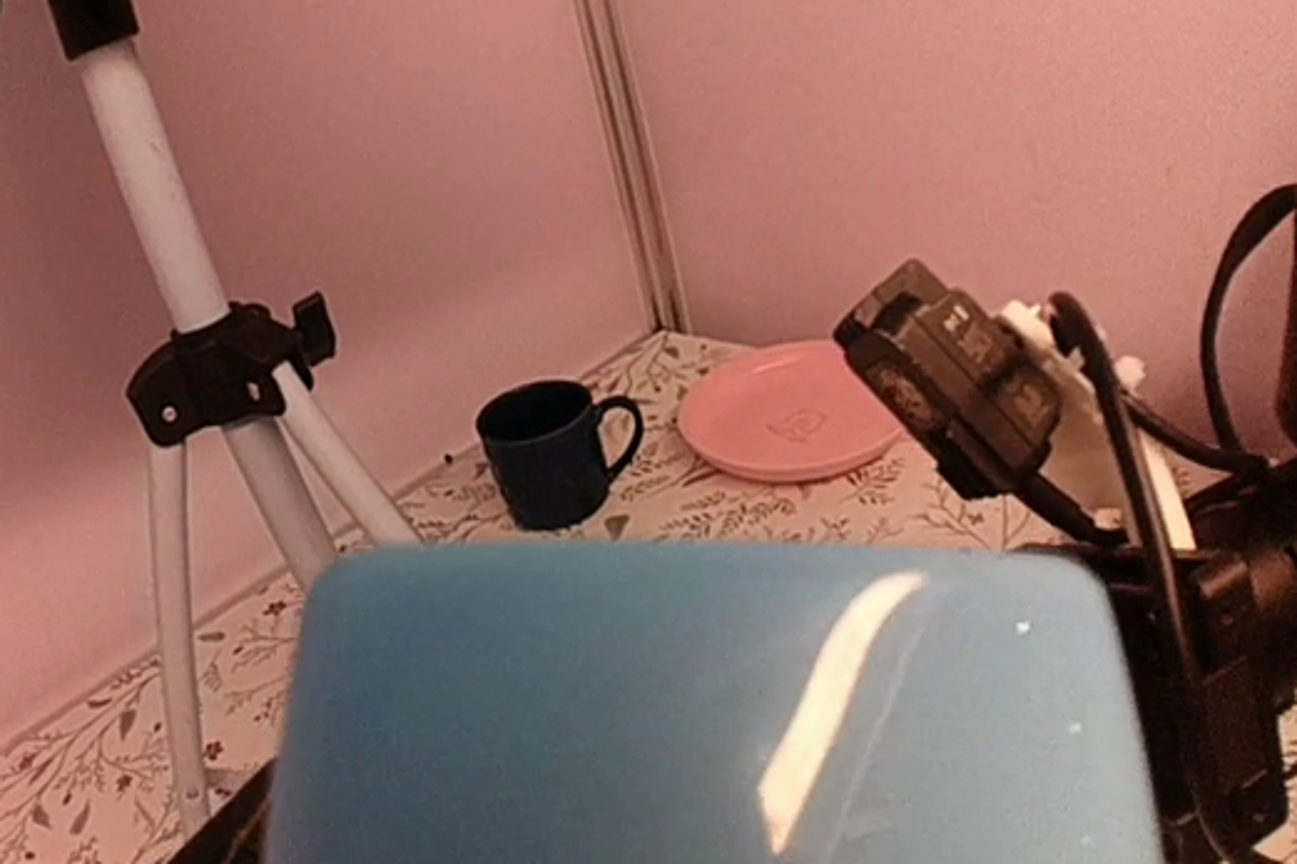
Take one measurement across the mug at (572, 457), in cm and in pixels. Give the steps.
True size ≈ 11.0 cm
Opposite edges: (542, 381), (594, 512)
Apparent size = √((594 - 542)² + (512 - 381)²) = 141 px
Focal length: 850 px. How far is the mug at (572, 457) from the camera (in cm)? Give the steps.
Depth = focal length · true size / apparent size = 850 · 11.0 / 141 = 66.3 cm
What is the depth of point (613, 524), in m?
0.62
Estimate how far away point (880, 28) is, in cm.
62.2
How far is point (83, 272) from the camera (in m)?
0.55
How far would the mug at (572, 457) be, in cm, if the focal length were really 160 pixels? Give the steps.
Depth = focal length · true size / apparent size = 160 · 11.0 / 141 = 12.5 cm
